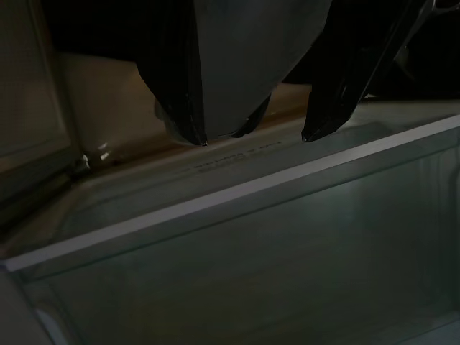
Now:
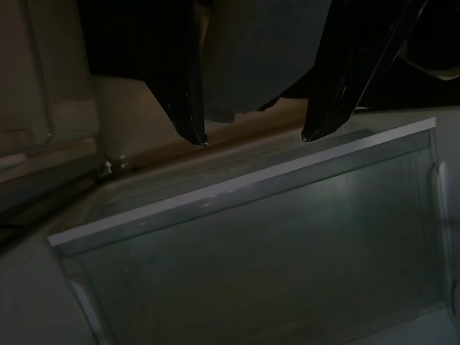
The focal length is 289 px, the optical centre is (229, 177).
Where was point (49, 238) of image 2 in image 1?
[7, 262]
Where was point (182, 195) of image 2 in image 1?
[173, 205]
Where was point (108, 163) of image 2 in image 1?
[85, 157]
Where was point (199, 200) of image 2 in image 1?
[193, 211]
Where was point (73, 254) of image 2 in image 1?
[40, 277]
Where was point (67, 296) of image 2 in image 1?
[33, 329]
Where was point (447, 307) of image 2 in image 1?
out of view
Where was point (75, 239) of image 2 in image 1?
[40, 260]
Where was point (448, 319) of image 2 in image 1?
out of view
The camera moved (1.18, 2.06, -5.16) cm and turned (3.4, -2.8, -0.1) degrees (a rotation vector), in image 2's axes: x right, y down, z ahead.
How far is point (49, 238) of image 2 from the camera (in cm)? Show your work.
Match in image 1: (7, 262)
Lens distortion: small
Corrected for the turn = (7, 262) rotated by (-3.4, 2.8, 0.1) degrees = (25, 277)
Shift in y = 277 - 238 = 39 px
Pixels from centre = 277 - 177 = 100 px
Depth = (focal length * move down - pixels from centre * move ahead) / shift = (289 * 2.06 - 100 * (-5.16)) / 39 = (595.34 - (-516)) / 39 = 1111.34 / 39 = 28.5 cm
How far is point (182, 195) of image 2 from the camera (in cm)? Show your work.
Match in image 1: (173, 205)
Lens distortion: small
Corrected for the turn = (173, 205) rotated by (-3.4, 2.8, 0.1) degrees = (187, 222)
Shift in y = 222 - 195 = 27 px
Pixels from centre = 222 - 177 = 45 px
Depth = (focal length * move down - pixels from centre * move ahead) / shift = (289 * 2.06 - 45 * (-5.16)) / 27 = (595.34 - (-232.2)) / 27 = 827.54 / 27 = 30.6 cm
